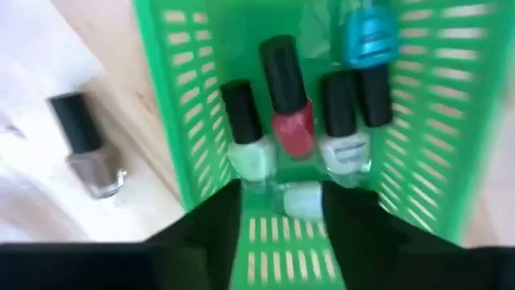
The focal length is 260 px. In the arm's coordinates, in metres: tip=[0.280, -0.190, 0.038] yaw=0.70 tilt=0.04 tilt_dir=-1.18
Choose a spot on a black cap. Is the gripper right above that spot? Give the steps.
Black cap: pixel (282, 67)
Going straight down, the gripper lands at: (278, 157)
Gap right in the picture: about -0.001 m
Gap up in the picture: about 0.047 m
Picture right, in the arm's axes = (cos(yaw), sin(yaw)) = (cos(0.70), sin(0.70)) = (0.765, 0.644)
Picture up, in the arm's axes = (-sin(yaw), cos(yaw)) = (-0.644, 0.765)
Move = gap right * picture right + gap up * picture up = -0.001 * (0.765, 0.644) + 0.047 * (-0.644, 0.765) = (-0.031, 0.035) m
Goal = tip + move = (0.280, -0.190) + (-0.031, 0.035) = (0.249, -0.155) m
Length of the move = sqrt((-0.031)^2 + 0.035^2) = 0.047 m
Lined up (within 0.02 m)? 0.047 >= 0.02, so no
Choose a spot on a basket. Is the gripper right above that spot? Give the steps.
Basket: pixel (447, 68)
Going straight down, the gripper lands at: (278, 157)
Gap right in the picture: about 0.061 m
Gap up in the picture: about 0.049 m
Picture right, in the arm's axes = (cos(yaw), sin(yaw)) = (cos(0.70), sin(0.70)) = (0.765, 0.644)
Picture up, in the arm's axes = (-sin(yaw), cos(yaw)) = (-0.644, 0.765)
Move = gap right * picture right + gap up * picture up = 0.061 * (0.765, 0.644) + 0.049 * (-0.644, 0.765) = (0.015, 0.077) m
Goal = tip + move = (0.280, -0.190) + (0.015, 0.077) = (0.295, -0.113) m
Length of the move = sqrt(0.015^2 + 0.077^2) = 0.078 m
Lined up (within 0.02 m)? 0.078 >= 0.02, so no
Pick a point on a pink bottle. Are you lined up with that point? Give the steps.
Pink bottle: pixel (292, 119)
Going straight down, the gripper lands at: (278, 157)
Gap right in the picture: about 0.005 m
Gap up in the picture: about 0.023 m
Picture right, in the arm's axes = (cos(yaw), sin(yaw)) = (cos(0.70), sin(0.70)) = (0.765, 0.644)
Picture up, in the arm's axes = (-sin(yaw), cos(yaw)) = (-0.644, 0.765)
Move = gap right * picture right + gap up * picture up = 0.005 * (0.765, 0.644) + 0.023 * (-0.644, 0.765) = (-0.011, 0.021) m
Goal = tip + move = (0.280, -0.190) + (-0.011, 0.021) = (0.269, -0.169) m
Length of the move = sqrt((-0.011)^2 + 0.021^2) = 0.024 m
Lined up (within 0.02 m)? 0.024 >= 0.02, so no
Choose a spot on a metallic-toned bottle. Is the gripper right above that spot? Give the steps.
Metallic-toned bottle: pixel (93, 159)
Going straight down, the gripper lands at: (278, 157)
Gap right in the picture: about -0.104 m
Gap up in the picture: about -0.004 m
Picture right, in the arm's axes = (cos(yaw), sin(yaw)) = (cos(0.70), sin(0.70)) = (0.765, 0.644)
Picture up, in the arm's axes = (-sin(yaw), cos(yaw)) = (-0.644, 0.765)
Move = gap right * picture right + gap up * picture up = -0.104 * (0.765, 0.644) + (-0.004) * (-0.644, 0.765) = (-0.077, -0.070) m
Goal = tip + move = (0.280, -0.190) + (-0.077, -0.070) = (0.203, -0.260) m
Length of the move = sqrt((-0.077)^2 + (-0.070)^2) = 0.104 m
Lined up (within 0.02 m)? 0.104 >= 0.02, so no
